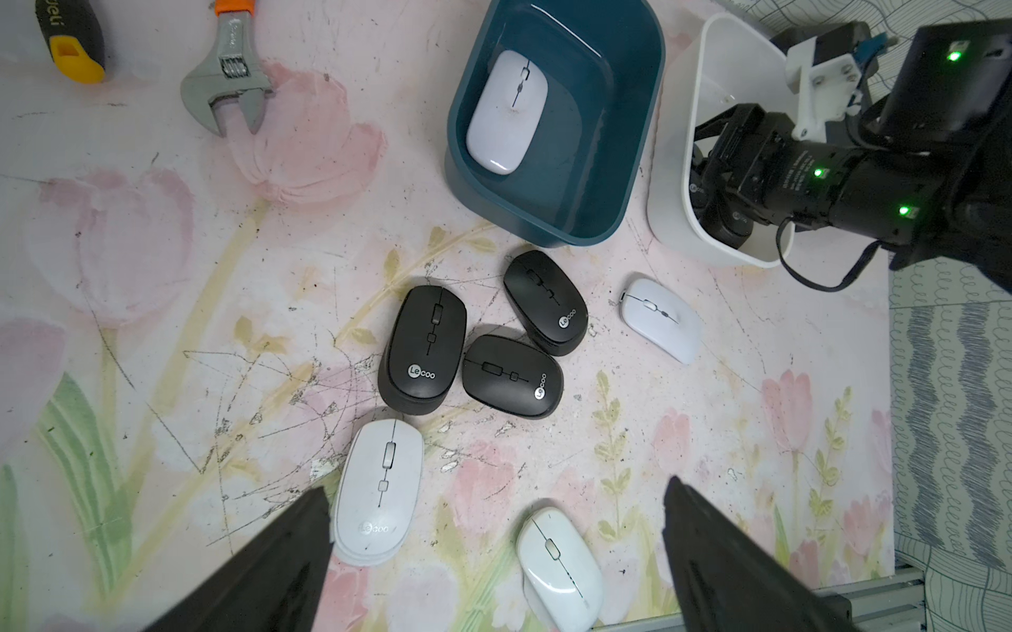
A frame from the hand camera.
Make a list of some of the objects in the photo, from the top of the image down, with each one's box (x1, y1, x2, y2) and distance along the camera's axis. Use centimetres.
- blue plastic bin: [445, 0, 665, 247], 38.5 cm
- adjustable wrench: [180, 0, 273, 136], 25.5 cm
- white plastic bin: [647, 13, 797, 268], 42.8 cm
- white computer mouse: [466, 50, 548, 175], 31.3 cm
- black computer mouse: [504, 250, 588, 356], 31.6 cm
- white computer mouse: [620, 278, 702, 364], 36.6 cm
- black computer mouse: [377, 285, 467, 415], 27.0 cm
- black computer mouse: [462, 334, 563, 419], 30.0 cm
- white computer mouse: [333, 419, 424, 567], 25.3 cm
- white computer mouse: [517, 507, 604, 632], 30.3 cm

